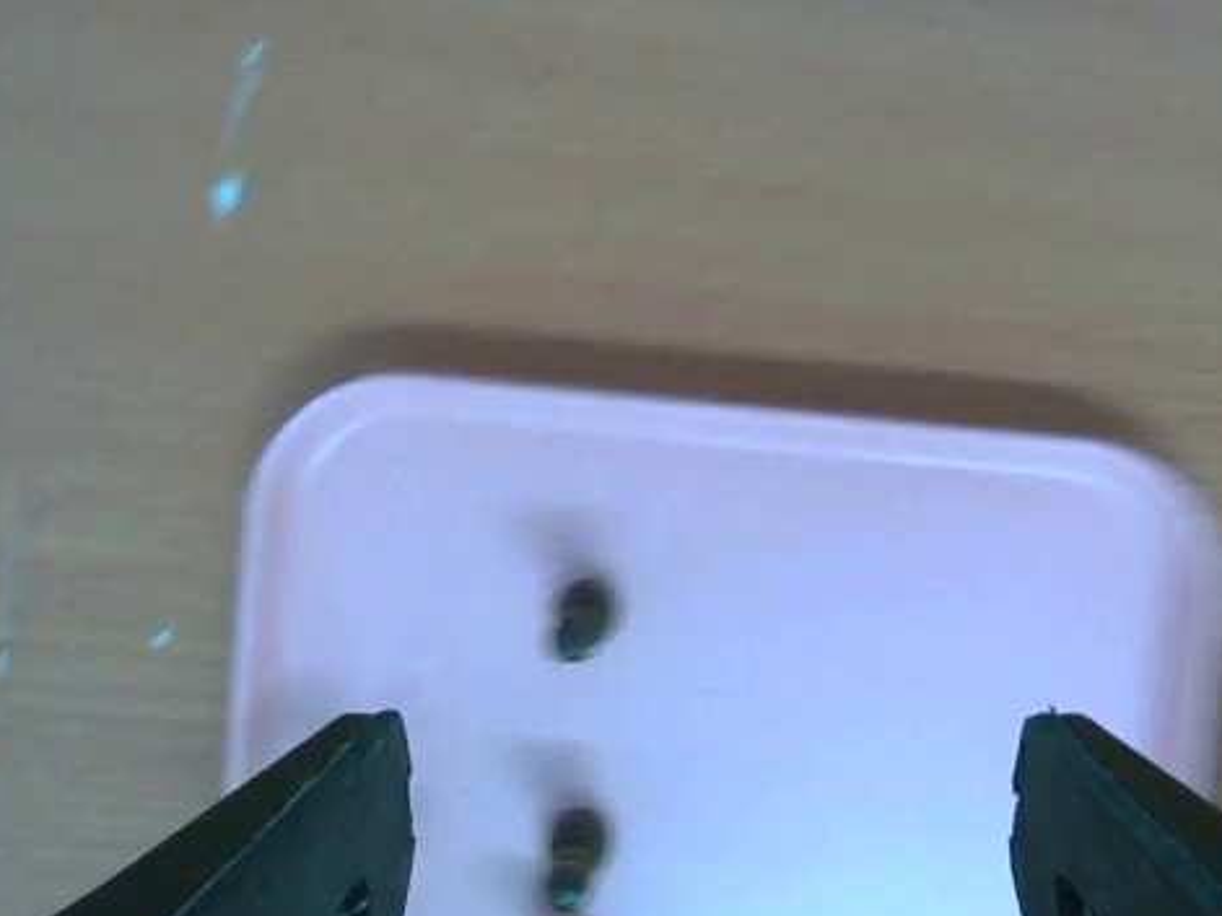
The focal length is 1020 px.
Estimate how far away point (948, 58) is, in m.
0.233
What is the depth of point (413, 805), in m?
0.239
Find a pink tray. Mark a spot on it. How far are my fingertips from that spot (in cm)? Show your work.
Where the fingertips would meet: pixel (716, 778), depth: about 9.5 cm
Pink tray: pixel (860, 595), depth: about 23.7 cm
Forward = object depth - fingertip depth = 23.7 - 9.5 = 14.2 cm
Right of the fingertips: about 3.5 cm
Down from the fingertips: about 0.8 cm
Straight-line distance = sqrt(forward^2 + right^2 + down^2) = sqrt(14.2^2 + 3.5^2 + 0.8^2) = 14.6 cm
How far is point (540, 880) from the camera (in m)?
0.240
